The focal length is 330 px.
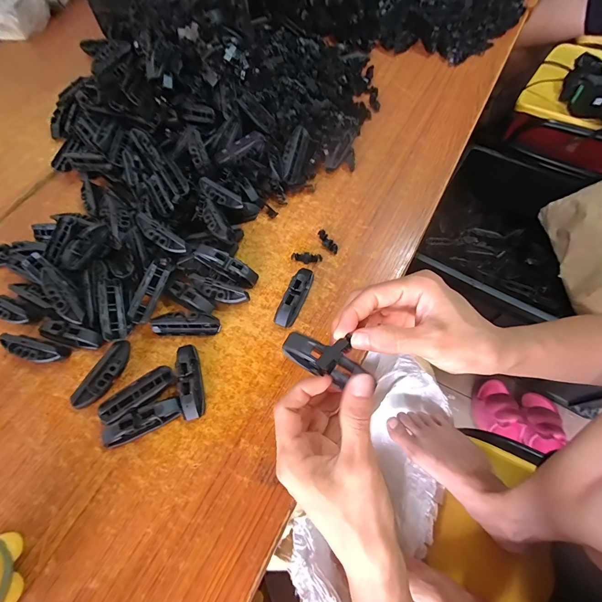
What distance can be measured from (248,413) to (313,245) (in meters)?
0.203

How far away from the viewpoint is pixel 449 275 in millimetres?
696

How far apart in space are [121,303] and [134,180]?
18.6 centimetres

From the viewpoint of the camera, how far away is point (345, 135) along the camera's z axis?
44.4 cm

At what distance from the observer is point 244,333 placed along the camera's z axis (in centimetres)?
34.9

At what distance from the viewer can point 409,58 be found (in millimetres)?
557

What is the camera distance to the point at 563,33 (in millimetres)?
939

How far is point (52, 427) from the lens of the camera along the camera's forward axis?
315mm

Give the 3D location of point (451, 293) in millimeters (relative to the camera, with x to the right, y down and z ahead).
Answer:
(103, -5, 224)

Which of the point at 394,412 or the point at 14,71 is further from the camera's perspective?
the point at 14,71

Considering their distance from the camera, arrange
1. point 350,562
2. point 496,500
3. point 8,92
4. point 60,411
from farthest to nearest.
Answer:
1. point 8,92
2. point 496,500
3. point 60,411
4. point 350,562

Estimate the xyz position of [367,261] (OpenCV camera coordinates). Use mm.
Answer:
(78, -46, 382)

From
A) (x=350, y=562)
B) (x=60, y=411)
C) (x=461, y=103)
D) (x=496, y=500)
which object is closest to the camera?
(x=350, y=562)

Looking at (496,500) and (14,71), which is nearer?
(496,500)

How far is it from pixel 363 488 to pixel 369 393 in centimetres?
5.3

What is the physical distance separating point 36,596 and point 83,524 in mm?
53

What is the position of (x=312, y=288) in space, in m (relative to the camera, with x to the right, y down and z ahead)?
(0.013, -0.014, 0.369)

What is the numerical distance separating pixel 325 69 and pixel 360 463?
530 millimetres

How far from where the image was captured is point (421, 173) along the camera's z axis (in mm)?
439

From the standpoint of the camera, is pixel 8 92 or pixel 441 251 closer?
pixel 8 92

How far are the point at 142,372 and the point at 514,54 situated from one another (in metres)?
1.349

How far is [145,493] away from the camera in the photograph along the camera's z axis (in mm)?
283

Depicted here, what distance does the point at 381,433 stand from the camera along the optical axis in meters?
0.533
